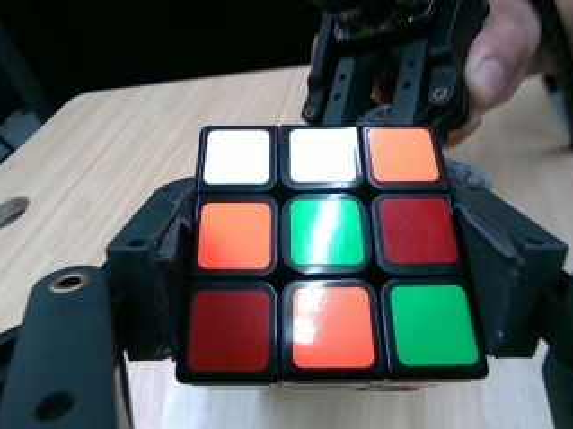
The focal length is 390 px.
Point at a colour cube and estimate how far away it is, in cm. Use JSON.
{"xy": [331, 298], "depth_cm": 8.1}
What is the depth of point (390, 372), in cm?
7.7
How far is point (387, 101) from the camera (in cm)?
20.0
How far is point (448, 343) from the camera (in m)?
0.077
